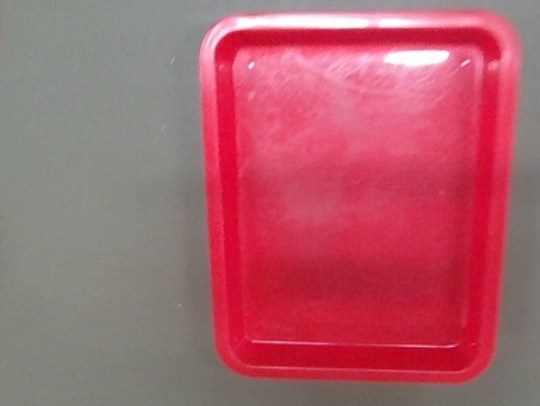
For this image, determine the depth of the red tray at <358, 128>.
48.7cm
Looking at the red tray at <358, 128>, how wide is it?
26.2cm
